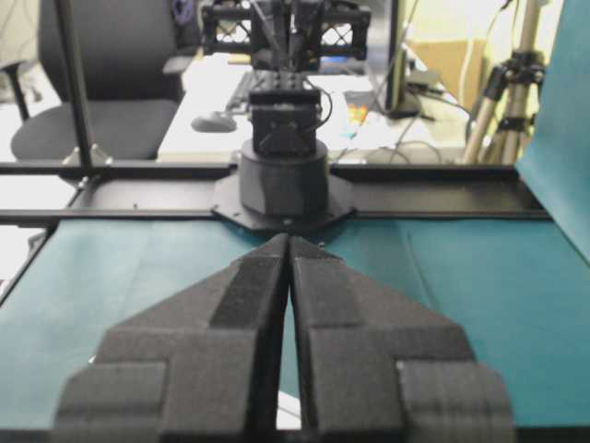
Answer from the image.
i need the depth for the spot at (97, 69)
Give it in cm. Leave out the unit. 198.7
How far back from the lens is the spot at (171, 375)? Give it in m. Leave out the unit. 0.080
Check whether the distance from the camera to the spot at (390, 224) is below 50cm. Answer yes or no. No.
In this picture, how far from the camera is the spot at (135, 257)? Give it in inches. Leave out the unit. 28.7
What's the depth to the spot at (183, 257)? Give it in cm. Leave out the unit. 72.9
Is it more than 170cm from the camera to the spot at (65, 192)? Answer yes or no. No.
